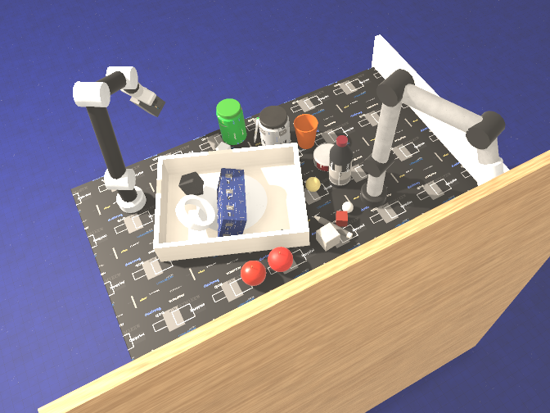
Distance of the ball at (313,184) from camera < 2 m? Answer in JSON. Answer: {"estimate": true}
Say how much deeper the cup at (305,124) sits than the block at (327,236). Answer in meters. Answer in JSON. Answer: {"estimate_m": 0.21}
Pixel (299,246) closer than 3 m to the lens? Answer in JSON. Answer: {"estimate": true}
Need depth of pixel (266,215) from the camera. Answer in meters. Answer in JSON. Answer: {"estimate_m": 1.44}
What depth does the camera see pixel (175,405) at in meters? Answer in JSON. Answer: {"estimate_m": 0.78}
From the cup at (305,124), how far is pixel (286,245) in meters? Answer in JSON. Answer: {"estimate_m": 0.40}
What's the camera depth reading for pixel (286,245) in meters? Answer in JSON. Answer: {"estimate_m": 1.37}
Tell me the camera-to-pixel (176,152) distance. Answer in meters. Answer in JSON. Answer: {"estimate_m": 1.59}
